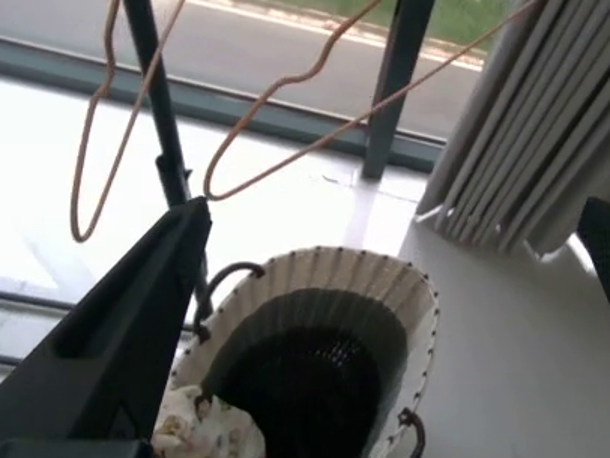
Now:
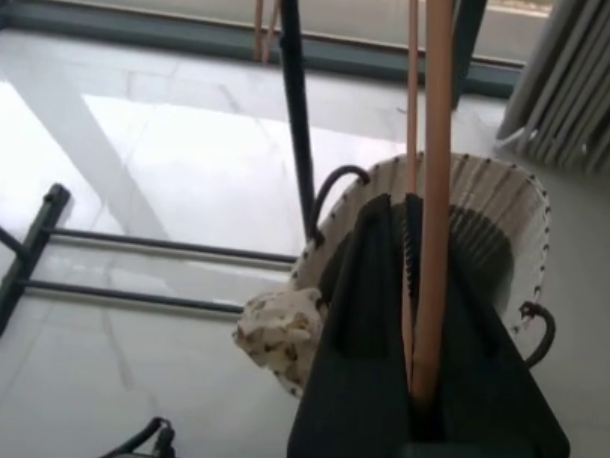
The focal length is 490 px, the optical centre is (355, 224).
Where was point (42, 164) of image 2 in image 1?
out of view
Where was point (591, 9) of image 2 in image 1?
[497, 110]
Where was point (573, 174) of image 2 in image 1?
[485, 253]
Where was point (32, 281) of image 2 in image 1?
out of view
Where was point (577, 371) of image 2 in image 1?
[473, 455]
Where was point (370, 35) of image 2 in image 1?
[299, 100]
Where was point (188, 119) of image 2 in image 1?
[104, 170]
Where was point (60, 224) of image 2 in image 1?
out of view
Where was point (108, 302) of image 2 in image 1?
out of view
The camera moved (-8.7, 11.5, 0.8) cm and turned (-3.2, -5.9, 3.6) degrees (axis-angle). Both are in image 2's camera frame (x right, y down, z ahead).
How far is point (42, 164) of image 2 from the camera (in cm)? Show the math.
Match in image 1: out of view, so can't triangulate
Estimated depth ≈ 130.5 cm
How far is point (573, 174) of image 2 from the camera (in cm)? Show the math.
Match in image 1: (485, 253)
Lens distortion: small
Corrected for the turn = (485, 253) rotated by (3.2, 5.9, -3.6) degrees = (541, 216)
Disparity in y = 216 - 174 = 42 px
Pixels from centre = 216 - 224 = -8 px
Depth = (focal length × move down - pixels from centre × move ahead) / disparity = (490 × 11.5 - (-8) × 0.8) / 42 = (5635 - (-6.4)) / 42 = 5641.4 / 42 = 134.3 cm
